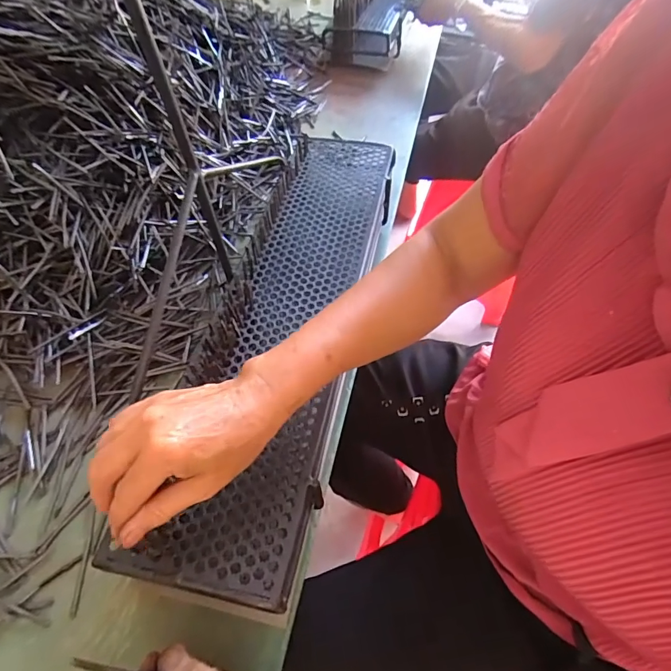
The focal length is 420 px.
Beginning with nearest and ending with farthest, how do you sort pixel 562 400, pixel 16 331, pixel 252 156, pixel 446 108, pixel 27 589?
pixel 562 400, pixel 27 589, pixel 16 331, pixel 252 156, pixel 446 108

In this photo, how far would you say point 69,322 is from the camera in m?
0.51

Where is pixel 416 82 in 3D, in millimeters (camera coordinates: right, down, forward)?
(189, -591, 988)

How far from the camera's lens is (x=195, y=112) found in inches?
27.34

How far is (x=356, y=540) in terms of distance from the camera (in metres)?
0.96

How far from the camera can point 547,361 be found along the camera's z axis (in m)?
0.28

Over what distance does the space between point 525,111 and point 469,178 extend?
173 mm

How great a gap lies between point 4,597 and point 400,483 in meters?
0.57

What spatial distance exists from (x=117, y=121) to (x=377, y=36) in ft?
2.15

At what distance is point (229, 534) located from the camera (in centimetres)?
32.4

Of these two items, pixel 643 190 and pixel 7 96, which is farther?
pixel 7 96

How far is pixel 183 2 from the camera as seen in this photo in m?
0.74

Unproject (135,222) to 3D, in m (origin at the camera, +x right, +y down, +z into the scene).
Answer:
(-0.261, -0.148, 0.553)

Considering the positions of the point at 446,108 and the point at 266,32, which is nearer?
the point at 266,32

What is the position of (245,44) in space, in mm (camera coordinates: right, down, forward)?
(-173, -563, 818)

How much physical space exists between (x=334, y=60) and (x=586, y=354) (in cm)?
95.3

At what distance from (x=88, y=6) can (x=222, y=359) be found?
0.53m

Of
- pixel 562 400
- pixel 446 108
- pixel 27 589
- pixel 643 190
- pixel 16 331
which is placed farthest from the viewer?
pixel 446 108

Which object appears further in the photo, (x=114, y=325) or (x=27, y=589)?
(x=114, y=325)

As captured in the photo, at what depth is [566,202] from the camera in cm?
25.5

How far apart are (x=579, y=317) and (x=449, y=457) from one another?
0.28 meters

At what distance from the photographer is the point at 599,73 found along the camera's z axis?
0.22 m

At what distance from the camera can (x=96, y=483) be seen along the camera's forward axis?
27.1 centimetres
